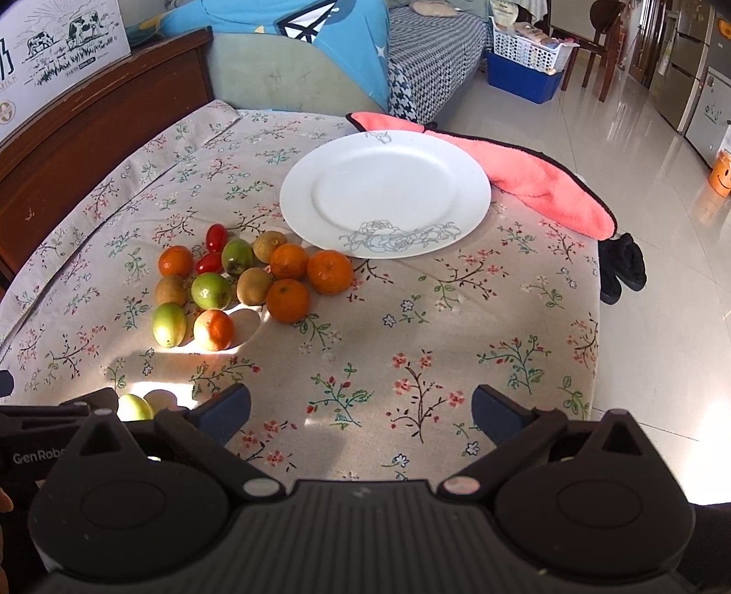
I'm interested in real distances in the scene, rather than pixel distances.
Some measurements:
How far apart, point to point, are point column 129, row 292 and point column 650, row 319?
38.7 in.
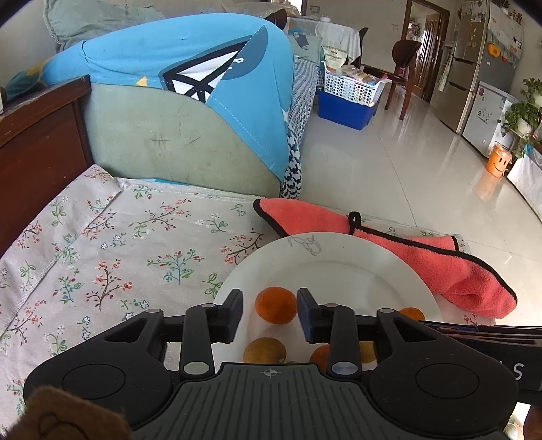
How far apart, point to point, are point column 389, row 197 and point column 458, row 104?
90.8 in.
